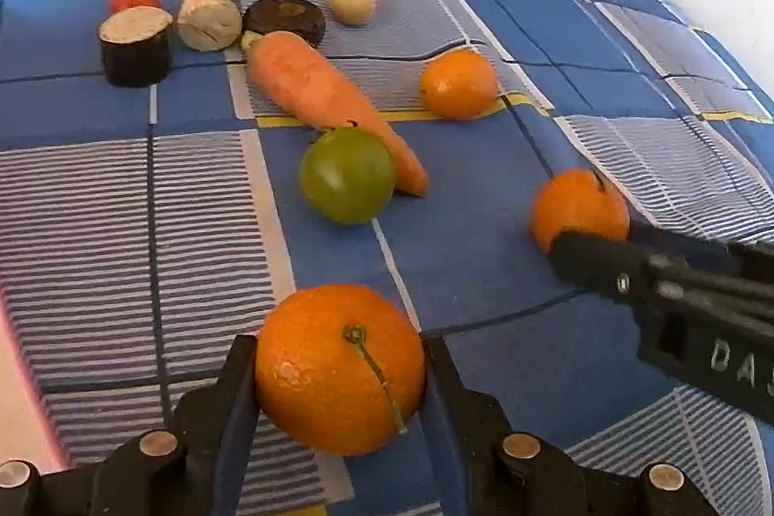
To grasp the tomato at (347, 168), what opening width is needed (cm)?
3.2 centimetres.

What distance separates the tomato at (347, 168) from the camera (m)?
0.163 metres.

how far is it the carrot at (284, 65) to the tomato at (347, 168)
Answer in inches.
2.5 inches.

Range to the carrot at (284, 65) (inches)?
7.8 inches.

